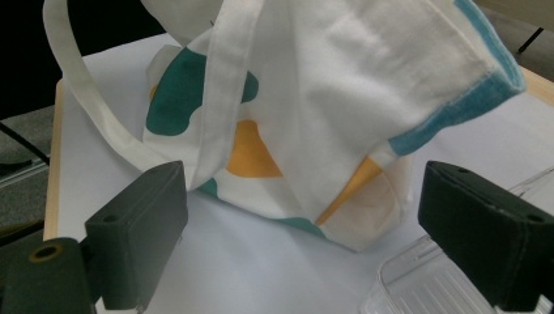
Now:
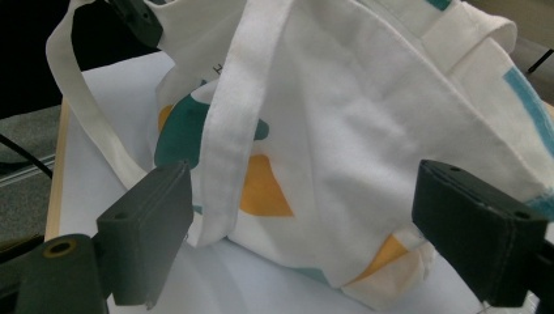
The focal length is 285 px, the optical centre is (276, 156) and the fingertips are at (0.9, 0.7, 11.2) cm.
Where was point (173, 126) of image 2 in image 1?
[165, 85]
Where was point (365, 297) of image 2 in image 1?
[346, 238]
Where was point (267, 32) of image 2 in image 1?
out of view
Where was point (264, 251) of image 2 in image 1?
[252, 207]
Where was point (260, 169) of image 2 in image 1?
[248, 135]
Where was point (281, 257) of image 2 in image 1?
[268, 210]
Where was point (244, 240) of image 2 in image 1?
[235, 199]
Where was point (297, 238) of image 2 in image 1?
[282, 194]
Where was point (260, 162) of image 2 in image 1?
[248, 129]
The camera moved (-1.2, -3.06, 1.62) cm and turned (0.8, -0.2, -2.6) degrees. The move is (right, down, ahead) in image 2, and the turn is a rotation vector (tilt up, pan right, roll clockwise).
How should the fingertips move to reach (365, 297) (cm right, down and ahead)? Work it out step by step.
Match in image 1: (346, 238)
Lens distortion: small
Without the rotation = (346, 238) rotated by (-0.8, 0.2, 2.6) degrees = (343, 246)
Shift in y = 246 − 297 = -51 px
Pixels from centre = 246 − 156 = 90 px
Depth = (focal length × move down − pixels from centre × move ahead) / shift = (285 × (-3.06) − 90 × 1.62) / (-51) = (-872.1 − 145.8) / (-51) = -1017.9 / (-51) = 20.0 cm
Right of the camera = (x − centre x) × depth / focal length = (365 − 276) × 20.0 / 285 = 6.2 cm
Down from the camera = (y − centre y) × depth / focal length = (297 − 156) × 20.0 / 285 = 9.9 cm
Offset = (right, down, depth) − fingertips = (6.2, 9.9, 20.0) − (0.9, 0.7, 11.2) = (5.3, 9.2, 8.8) cm
Between the fingers? no
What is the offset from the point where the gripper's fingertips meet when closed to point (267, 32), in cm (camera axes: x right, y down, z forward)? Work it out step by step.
Match in image 1: out of view, so can't triangulate
Estimated depth ≈ 10.2 cm
Right of the camera = (x − centre x) × depth / focal length = (267 − 276) × 10.2 / 285 = -0.3 cm
Down from the camera = (y − centre y) × depth / focal length = (32 − 156) × 10.2 / 285 = -4.4 cm
Offset = (right, down, depth) − fingertips = (-0.3, -4.4, 10.2) − (0.9, 0.7, 11.2) = (-1.2, -5.1, -1.0) cm
Between the fingers? no
